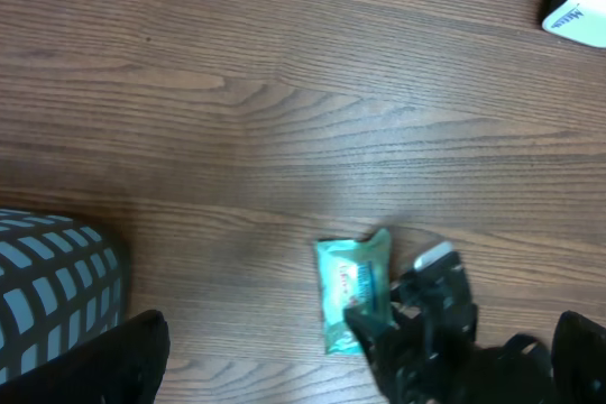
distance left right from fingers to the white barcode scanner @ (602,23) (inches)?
9.1 inches to the right
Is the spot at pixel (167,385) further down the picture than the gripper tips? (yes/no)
yes
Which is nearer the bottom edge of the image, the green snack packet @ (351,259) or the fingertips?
the fingertips
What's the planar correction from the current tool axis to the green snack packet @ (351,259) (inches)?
0.1 inches to the left, 5.3 inches down
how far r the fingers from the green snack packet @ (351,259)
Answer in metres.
0.261 metres
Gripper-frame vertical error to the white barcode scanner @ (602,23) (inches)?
3.0 inches up
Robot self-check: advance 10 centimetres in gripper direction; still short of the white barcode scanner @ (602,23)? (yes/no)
yes
